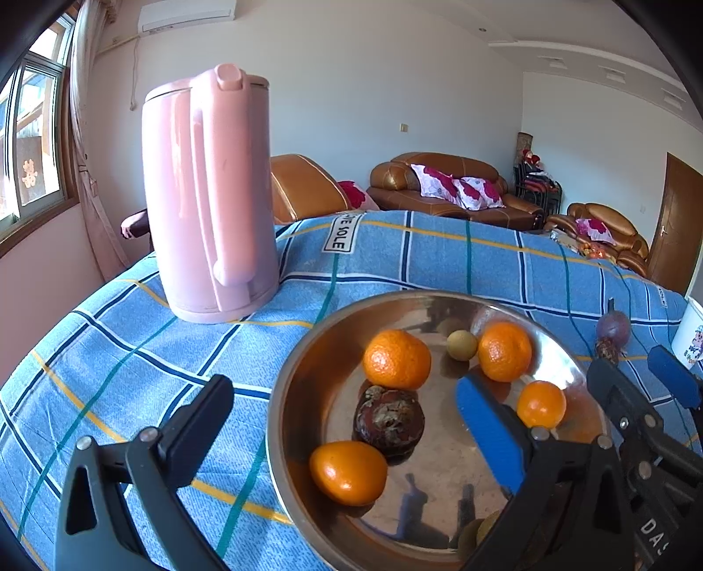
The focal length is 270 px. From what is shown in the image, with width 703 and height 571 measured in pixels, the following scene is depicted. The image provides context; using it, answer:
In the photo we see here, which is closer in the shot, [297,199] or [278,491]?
[278,491]

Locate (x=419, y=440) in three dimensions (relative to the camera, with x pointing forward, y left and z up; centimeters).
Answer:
(13.9, -4.5, -8.2)

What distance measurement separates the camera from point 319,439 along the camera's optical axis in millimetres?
148

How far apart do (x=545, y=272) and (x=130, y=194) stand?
248.9 cm

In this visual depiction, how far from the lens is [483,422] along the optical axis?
0.08m

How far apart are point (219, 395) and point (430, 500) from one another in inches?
4.99

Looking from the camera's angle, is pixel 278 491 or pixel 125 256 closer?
pixel 278 491

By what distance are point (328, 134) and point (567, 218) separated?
2968mm

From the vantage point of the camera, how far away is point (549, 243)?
11.62 inches

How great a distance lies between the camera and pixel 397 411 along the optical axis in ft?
0.47

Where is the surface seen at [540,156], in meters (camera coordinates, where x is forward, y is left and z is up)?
(2.927, -3.101, 2.277)

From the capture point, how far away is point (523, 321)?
198 mm

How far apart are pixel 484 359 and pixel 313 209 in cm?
100.2

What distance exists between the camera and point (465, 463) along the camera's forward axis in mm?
134

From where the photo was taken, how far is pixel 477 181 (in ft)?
8.11

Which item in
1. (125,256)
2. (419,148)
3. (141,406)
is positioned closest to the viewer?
(141,406)

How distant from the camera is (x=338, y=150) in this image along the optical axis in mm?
2208

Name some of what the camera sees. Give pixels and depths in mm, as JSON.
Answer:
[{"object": "tall pink kettle", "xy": [211, 193], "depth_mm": 138}, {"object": "round steel bowl", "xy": [290, 395], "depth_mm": 144}]
